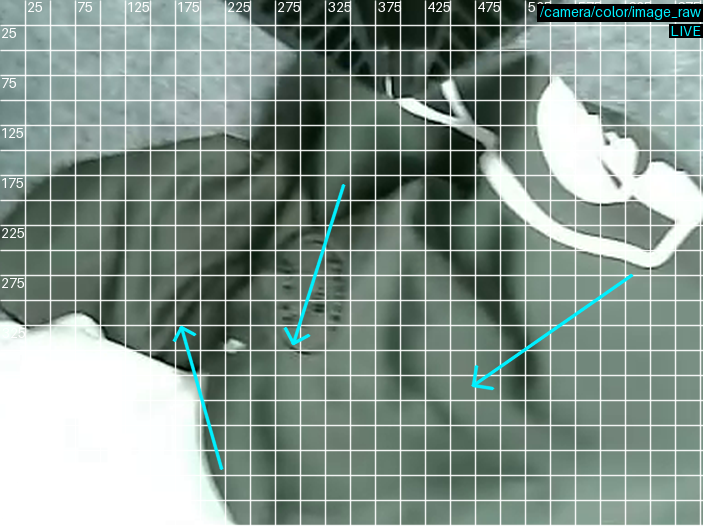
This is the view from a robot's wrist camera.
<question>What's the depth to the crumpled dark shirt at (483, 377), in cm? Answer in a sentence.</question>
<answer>The range from the camera to the crumpled dark shirt at (483, 377) is 22.8 centimeters.</answer>
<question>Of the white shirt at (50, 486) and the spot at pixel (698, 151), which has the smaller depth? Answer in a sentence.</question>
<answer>The white shirt at (50, 486) and the spot at pixel (698, 151) differ in depth, and the closer of them is the white shirt at (50, 486).</answer>
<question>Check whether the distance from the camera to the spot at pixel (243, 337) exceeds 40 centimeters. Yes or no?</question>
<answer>No</answer>
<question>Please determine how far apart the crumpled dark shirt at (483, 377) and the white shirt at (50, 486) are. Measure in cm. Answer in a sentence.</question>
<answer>The actual distance between the crumpled dark shirt at (483, 377) and the white shirt at (50, 486) is close to 13.1 centimeters.</answer>
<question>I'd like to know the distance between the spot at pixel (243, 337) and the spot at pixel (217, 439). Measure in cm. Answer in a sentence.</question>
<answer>In the real scene, the spot at pixel (243, 337) and the spot at pixel (217, 439) are separated by 3.0 centimeters, point to point.</answer>
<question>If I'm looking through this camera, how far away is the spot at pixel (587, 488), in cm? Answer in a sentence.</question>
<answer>In camera coordinates, the spot at pixel (587, 488) has a depth of 23.0 centimeters.</answer>
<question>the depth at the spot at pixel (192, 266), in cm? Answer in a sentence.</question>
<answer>The spot at pixel (192, 266) is at a depth of 26.0 centimeters.</answer>
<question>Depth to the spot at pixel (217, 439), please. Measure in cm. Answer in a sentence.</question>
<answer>The range from the camera to the spot at pixel (217, 439) is 23.6 centimeters.</answer>
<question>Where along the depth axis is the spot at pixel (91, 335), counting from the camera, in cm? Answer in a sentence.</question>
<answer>The spot at pixel (91, 335) lies at roughly 26.1 centimeters from the camera.</answer>
